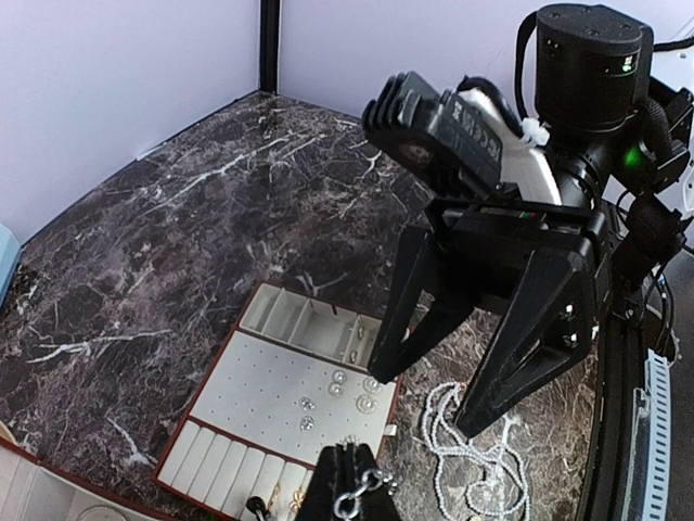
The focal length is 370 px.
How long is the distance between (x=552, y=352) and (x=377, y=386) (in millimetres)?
168

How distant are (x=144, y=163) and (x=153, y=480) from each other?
1.534 feet

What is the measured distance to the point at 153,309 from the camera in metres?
0.347

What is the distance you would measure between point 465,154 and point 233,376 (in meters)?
0.250

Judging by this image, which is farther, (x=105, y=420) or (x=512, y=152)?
(x=105, y=420)

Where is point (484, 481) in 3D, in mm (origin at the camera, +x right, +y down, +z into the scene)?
(122, 184, 258)

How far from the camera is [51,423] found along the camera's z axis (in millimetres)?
248

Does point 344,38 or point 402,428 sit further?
point 344,38

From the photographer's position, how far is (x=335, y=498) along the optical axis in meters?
0.067

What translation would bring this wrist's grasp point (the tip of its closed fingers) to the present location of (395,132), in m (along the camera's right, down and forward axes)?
(0.017, -0.097, 0.026)

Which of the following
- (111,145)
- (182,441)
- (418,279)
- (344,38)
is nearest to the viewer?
(418,279)

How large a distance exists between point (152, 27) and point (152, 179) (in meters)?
0.250

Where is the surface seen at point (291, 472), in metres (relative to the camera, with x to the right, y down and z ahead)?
(-0.034, 0.154, 0.241)

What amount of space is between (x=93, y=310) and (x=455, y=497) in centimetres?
39.2

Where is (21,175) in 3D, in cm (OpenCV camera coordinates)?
(-42.5, -11.6, 36.3)

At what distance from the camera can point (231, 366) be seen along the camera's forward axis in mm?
295

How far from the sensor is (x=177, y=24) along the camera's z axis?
49.3 centimetres

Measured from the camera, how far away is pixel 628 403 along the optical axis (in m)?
0.308

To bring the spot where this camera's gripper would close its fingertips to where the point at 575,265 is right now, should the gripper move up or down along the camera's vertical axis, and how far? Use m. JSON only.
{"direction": "up", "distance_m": 0.053}

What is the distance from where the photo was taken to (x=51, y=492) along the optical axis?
0.181 metres

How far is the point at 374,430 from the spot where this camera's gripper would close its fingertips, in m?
0.193

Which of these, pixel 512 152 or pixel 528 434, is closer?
pixel 512 152

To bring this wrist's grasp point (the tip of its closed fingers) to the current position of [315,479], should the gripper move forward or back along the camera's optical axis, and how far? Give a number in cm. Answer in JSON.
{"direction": "back", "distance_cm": 1.9}

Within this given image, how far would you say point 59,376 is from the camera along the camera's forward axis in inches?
11.02

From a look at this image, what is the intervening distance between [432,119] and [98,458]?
1.115ft

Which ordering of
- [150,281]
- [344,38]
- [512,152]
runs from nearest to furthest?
[512,152]
[150,281]
[344,38]

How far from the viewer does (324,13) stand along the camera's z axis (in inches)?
24.71
